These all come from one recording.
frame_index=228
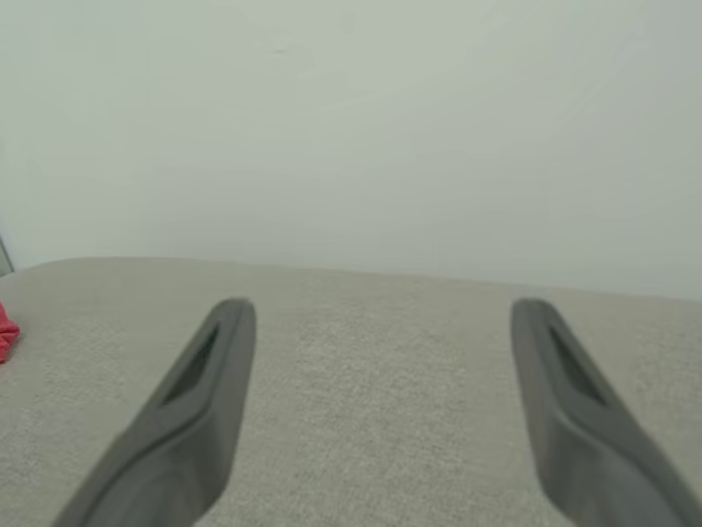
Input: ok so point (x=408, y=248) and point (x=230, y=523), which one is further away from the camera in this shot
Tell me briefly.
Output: Point (x=408, y=248) sits farther back.
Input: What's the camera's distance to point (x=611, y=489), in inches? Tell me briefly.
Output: About 2.8 inches from the camera.
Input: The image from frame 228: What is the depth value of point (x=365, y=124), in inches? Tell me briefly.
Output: 24.9 inches from the camera.
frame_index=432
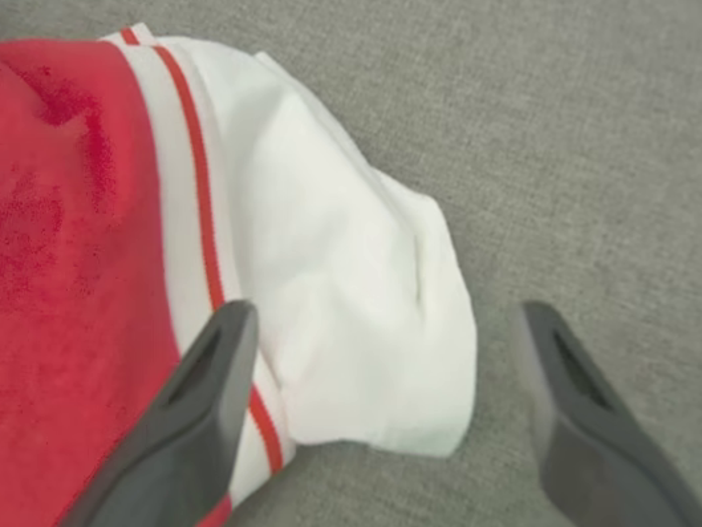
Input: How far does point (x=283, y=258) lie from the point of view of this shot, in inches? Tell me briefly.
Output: That's 6.1 inches.
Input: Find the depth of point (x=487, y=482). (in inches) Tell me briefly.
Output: The camera is 6.0 inches from point (x=487, y=482).
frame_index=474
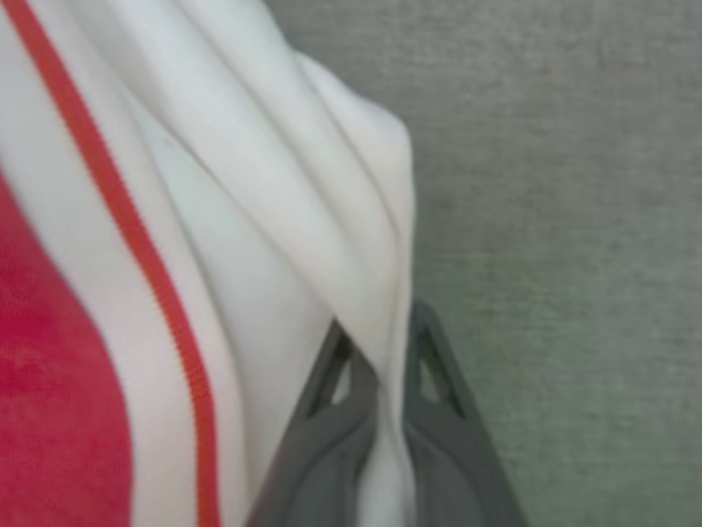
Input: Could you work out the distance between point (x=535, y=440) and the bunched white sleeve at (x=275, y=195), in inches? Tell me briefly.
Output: Just about 2.5 inches.
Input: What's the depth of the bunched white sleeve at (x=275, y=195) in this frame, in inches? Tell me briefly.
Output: The bunched white sleeve at (x=275, y=195) sits about 4.4 inches away.
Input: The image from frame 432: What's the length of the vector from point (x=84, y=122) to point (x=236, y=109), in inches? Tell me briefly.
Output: 1.5 inches or so.
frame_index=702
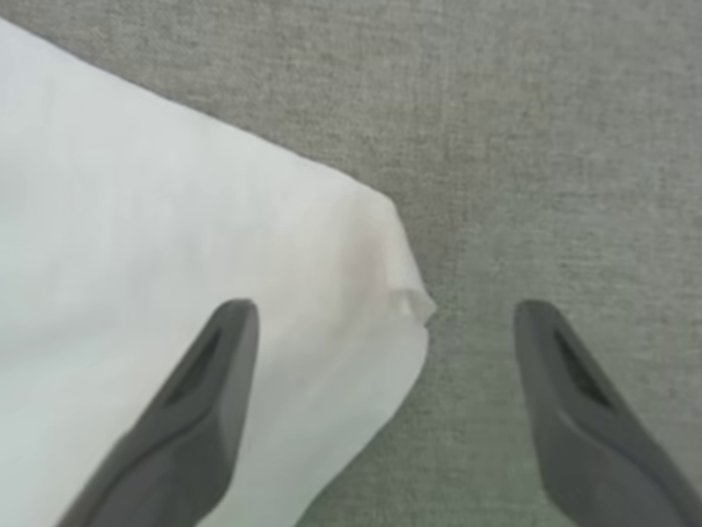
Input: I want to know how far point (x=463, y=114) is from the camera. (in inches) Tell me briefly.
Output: Approximately 5.7 inches.
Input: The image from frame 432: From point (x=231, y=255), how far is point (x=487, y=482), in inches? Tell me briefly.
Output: roughly 3.2 inches
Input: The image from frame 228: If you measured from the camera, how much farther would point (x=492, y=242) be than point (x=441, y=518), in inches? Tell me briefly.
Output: Roughly 14.1 inches.
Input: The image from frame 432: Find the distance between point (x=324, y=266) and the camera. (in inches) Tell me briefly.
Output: 6.1 inches or so.
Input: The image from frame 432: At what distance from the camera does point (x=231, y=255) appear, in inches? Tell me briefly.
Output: I'd say 6.0 inches.
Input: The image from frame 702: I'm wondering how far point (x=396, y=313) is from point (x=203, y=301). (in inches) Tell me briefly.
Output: Around 1.5 inches, point to point.
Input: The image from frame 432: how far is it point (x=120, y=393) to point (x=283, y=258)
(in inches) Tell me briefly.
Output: About 1.9 inches.
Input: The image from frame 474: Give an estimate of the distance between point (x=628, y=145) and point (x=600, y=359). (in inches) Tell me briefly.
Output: Estimated: 1.6 inches.
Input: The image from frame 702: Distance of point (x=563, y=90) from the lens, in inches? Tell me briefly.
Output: The depth is 5.8 inches.
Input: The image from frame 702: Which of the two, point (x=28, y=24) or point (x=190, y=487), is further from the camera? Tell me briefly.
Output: Probably point (x=28, y=24).
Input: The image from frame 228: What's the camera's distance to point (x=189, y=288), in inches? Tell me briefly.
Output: I'd say 21.1 inches.
